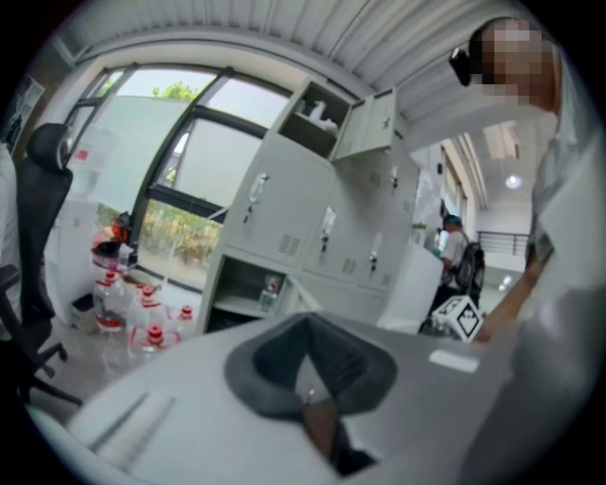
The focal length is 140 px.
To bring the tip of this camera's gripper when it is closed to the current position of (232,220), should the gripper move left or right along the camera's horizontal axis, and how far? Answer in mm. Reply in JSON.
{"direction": "left", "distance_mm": 245}

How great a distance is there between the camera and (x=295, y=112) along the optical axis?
529mm

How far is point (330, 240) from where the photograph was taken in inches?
22.57

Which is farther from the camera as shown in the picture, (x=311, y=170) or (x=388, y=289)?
(x=388, y=289)

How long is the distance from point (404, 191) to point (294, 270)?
2.611 ft

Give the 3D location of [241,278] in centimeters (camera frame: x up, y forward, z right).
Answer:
(-22.3, 84.9, -39.4)

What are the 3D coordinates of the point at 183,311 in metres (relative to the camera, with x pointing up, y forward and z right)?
(-0.381, 0.608, -0.674)

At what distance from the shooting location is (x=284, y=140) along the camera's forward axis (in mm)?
474

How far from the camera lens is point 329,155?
563 millimetres

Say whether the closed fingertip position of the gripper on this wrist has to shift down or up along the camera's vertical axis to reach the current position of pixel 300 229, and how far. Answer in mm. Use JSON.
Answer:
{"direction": "up", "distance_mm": 103}

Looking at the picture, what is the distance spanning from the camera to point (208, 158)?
3.332ft

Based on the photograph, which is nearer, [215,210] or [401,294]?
[401,294]

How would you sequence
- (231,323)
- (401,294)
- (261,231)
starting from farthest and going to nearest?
1. (401,294)
2. (231,323)
3. (261,231)

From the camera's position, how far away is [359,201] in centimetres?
61.0

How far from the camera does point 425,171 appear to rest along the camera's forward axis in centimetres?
85.6

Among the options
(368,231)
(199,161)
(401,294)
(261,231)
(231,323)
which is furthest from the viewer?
(199,161)

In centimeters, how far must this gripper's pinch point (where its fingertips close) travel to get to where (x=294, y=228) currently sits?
42.3

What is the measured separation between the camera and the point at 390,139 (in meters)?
0.35

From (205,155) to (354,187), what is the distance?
50.83 inches

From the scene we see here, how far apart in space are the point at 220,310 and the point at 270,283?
11.71 inches

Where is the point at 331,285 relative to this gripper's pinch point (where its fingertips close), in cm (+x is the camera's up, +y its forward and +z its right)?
(-13.1, 48.3, 11.2)

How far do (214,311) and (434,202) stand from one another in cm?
168.4

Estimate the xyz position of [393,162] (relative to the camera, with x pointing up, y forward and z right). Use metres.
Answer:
(0.469, 0.683, 0.520)

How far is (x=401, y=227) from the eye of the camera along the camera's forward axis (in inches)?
28.87

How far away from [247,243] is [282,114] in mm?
539

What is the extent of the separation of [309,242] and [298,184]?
222 mm
